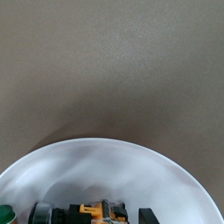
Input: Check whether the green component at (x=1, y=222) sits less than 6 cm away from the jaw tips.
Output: Yes.
